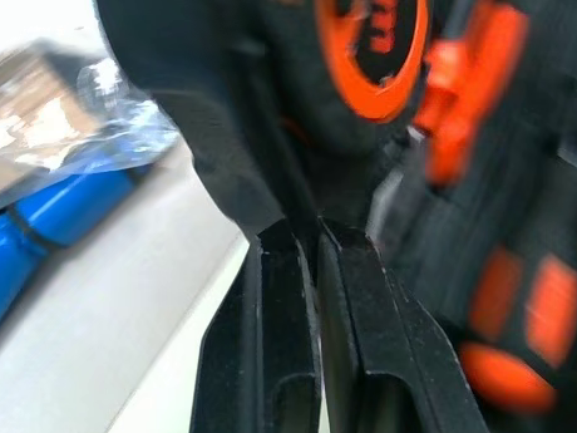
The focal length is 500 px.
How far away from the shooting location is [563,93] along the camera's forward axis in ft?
0.49

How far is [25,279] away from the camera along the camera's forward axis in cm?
23.1

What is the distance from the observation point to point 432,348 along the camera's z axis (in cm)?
6.4

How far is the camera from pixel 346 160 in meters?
0.09

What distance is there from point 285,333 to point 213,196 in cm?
4.7

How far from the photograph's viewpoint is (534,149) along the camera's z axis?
143mm

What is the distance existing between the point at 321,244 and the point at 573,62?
0.12m

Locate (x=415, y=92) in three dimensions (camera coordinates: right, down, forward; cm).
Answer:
(2.8, -2.8, 11.1)

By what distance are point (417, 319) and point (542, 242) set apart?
0.08m

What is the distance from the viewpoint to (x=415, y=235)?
13.6cm

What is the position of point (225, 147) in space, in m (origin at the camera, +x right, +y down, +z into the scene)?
(-0.011, -0.012, 0.087)

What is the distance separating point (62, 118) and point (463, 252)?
19.0 centimetres

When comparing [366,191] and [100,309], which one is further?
[100,309]

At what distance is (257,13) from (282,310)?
41 mm

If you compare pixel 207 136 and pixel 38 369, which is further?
pixel 38 369

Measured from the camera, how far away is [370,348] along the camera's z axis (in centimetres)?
6.1

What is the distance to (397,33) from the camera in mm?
98

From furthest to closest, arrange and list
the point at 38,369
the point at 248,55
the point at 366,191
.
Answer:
the point at 38,369, the point at 366,191, the point at 248,55

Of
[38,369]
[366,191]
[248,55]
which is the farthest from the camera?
[38,369]

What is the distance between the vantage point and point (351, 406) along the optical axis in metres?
0.06

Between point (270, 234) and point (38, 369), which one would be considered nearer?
point (270, 234)

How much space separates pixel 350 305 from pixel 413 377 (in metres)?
0.01

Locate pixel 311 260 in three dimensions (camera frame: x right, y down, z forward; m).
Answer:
(0.004, 0.008, 0.090)
